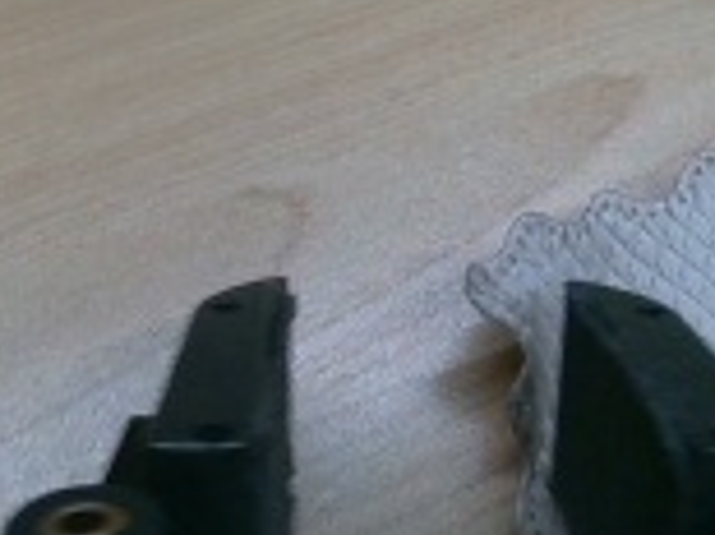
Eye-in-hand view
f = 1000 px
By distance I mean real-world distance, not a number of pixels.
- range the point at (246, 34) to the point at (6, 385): 2.3 inches
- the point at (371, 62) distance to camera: 5.5 inches
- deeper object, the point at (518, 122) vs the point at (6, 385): the point at (518, 122)
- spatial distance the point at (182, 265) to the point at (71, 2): 1.8 inches
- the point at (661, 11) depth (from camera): 5.9 inches
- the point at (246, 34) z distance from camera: 5.5 inches
